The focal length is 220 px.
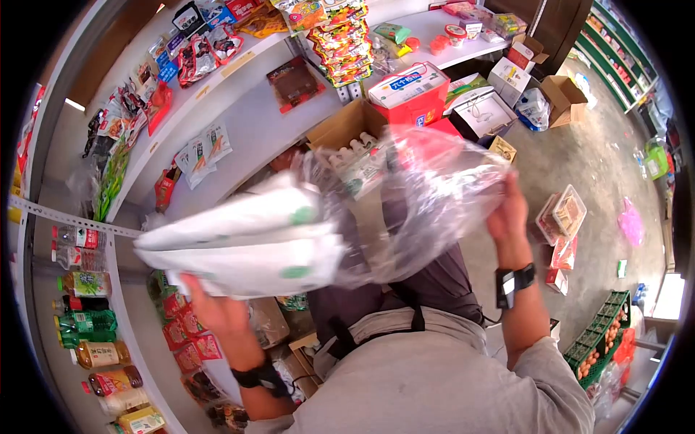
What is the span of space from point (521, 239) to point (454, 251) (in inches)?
6.00

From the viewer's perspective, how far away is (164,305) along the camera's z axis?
696mm

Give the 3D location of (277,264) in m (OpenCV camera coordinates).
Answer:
(-0.073, 0.042, 0.215)

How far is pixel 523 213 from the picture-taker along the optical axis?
1.000ft

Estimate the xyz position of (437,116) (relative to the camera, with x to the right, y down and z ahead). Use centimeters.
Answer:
(35.6, -43.4, 78.2)

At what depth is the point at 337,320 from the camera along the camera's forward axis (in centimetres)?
44.5

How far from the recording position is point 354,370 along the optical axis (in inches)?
10.77

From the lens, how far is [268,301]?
853 mm

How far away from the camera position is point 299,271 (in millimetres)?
222

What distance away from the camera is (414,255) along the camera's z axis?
1.360 ft

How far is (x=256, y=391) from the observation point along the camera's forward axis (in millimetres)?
267

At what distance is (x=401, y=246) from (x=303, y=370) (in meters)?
0.665

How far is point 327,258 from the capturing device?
228 millimetres

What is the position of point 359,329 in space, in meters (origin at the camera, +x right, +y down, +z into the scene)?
(0.019, 0.218, 0.423)
